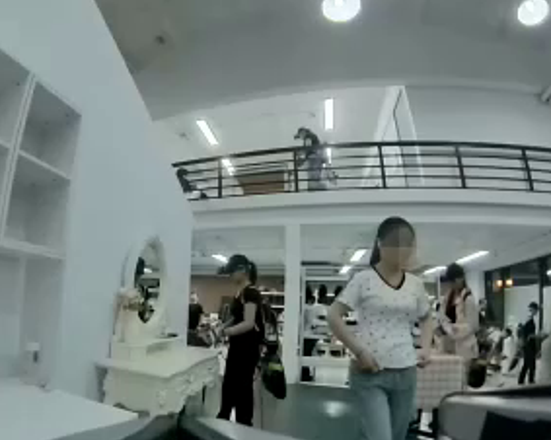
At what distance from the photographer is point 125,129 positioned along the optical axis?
5.948 ft

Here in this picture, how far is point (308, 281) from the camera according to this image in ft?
16.068

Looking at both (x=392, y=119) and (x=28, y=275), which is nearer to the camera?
(x=28, y=275)

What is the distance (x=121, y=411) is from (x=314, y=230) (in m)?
4.422

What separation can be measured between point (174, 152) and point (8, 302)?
19.610 feet

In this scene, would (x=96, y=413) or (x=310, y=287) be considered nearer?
(x=96, y=413)

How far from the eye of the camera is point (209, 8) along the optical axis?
14.947 ft

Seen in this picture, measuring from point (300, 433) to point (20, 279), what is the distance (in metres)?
2.793

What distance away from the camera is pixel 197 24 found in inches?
189.27

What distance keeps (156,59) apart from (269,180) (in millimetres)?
3233

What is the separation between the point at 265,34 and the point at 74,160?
16.961ft

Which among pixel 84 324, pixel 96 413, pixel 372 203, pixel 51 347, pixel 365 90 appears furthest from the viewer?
pixel 365 90

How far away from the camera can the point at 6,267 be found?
82.7cm

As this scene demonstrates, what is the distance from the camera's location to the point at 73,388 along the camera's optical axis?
1.087 meters

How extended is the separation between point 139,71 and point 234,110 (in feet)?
6.782

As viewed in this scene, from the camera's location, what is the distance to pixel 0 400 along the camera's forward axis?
1.748 feet

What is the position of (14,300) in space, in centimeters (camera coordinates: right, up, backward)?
(-103.7, -30.3, -84.3)

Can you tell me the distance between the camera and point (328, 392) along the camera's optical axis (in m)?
4.087

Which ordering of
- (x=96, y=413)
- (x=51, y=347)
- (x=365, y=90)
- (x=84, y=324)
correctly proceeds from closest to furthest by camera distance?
(x=96, y=413), (x=51, y=347), (x=84, y=324), (x=365, y=90)

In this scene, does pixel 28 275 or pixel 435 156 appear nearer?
pixel 28 275

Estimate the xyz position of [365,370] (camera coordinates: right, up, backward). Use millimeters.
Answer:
(495, -741, -1433)

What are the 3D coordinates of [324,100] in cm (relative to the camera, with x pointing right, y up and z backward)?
(103.0, 237.0, -604.7)

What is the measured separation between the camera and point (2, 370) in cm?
71.1
